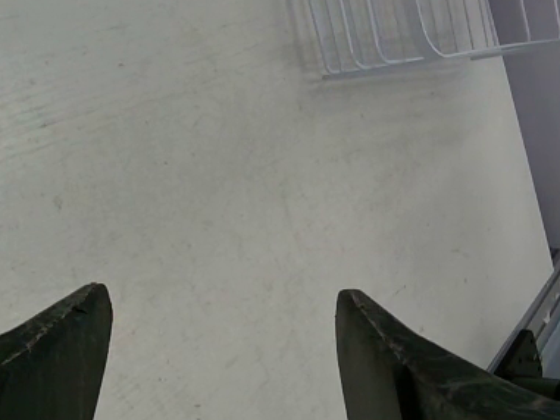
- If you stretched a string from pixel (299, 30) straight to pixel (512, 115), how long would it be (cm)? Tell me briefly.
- Estimated: 39.2 cm.
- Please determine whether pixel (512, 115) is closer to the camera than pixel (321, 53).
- no
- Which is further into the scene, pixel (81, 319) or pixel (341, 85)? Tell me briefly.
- Pixel (341, 85) is farther.
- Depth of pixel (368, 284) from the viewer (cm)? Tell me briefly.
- The camera is 49.2 cm from pixel (368, 284).
